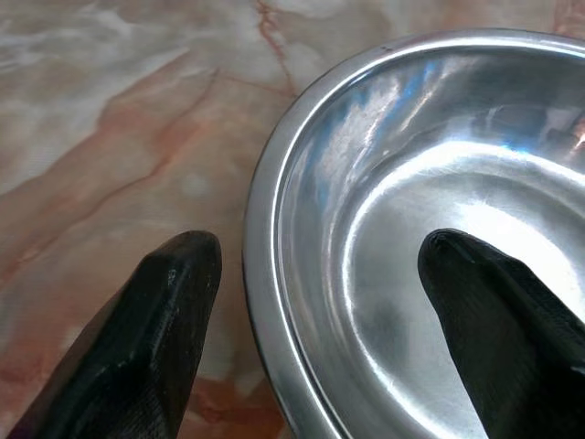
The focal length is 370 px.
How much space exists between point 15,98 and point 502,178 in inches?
9.00

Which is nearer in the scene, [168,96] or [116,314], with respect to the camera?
[116,314]

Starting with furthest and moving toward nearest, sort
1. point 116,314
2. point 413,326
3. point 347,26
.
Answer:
point 347,26
point 413,326
point 116,314

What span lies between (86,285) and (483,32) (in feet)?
0.563

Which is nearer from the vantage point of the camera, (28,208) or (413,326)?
(413,326)

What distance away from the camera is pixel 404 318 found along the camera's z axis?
12.5cm

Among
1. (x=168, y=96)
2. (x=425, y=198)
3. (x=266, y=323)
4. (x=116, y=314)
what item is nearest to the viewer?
(x=116, y=314)

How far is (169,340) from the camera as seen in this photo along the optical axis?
6.2 centimetres

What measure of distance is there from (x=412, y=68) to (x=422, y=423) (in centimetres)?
11.6

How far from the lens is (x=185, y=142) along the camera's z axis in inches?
6.67

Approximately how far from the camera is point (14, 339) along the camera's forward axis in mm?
124

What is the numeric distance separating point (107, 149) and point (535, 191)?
7.26 inches

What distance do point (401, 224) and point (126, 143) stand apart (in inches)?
4.94

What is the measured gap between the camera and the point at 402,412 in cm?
10.9

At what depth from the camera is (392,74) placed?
13.0 centimetres

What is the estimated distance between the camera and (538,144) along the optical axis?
6.05 inches

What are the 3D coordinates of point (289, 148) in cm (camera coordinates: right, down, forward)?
(-0.2, -2.1, 10.9)

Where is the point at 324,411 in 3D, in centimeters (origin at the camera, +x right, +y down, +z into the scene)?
(0.6, 3.9, 7.6)

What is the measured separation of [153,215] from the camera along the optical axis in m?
0.149

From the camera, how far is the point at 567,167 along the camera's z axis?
153 millimetres

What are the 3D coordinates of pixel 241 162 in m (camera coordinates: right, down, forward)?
(-0.024, -0.026, 0.164)

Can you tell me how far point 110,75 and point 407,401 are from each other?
0.200m

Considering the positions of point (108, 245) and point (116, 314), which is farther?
point (108, 245)
